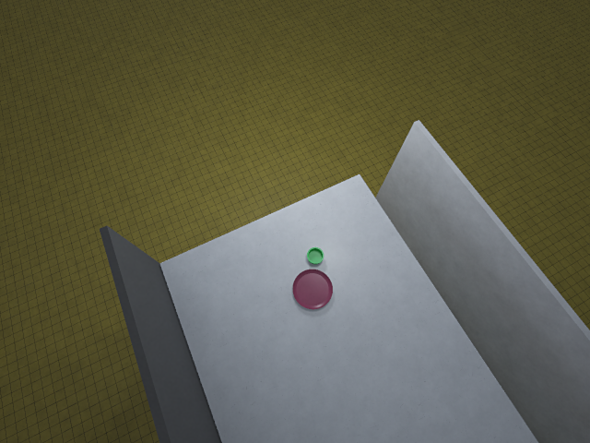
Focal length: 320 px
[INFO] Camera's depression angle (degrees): 67
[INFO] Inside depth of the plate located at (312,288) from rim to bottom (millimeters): 8
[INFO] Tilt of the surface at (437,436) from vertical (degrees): 90
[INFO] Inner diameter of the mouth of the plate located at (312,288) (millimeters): 135
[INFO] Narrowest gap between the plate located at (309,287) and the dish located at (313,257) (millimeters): 17
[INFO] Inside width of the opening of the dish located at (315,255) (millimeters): 51
